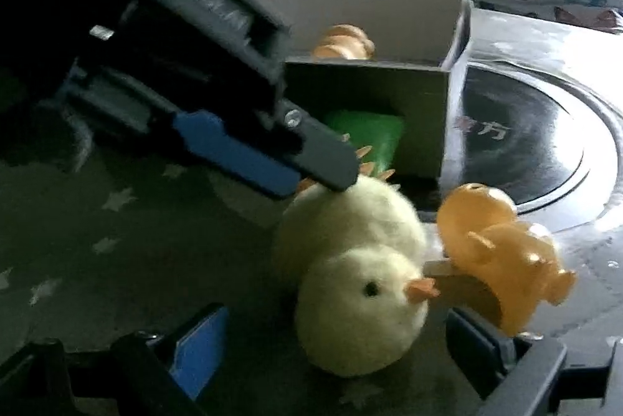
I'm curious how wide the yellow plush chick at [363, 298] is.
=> ~44mm.
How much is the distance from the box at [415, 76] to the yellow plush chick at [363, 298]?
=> ~134mm.
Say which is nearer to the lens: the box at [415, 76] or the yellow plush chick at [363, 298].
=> The yellow plush chick.
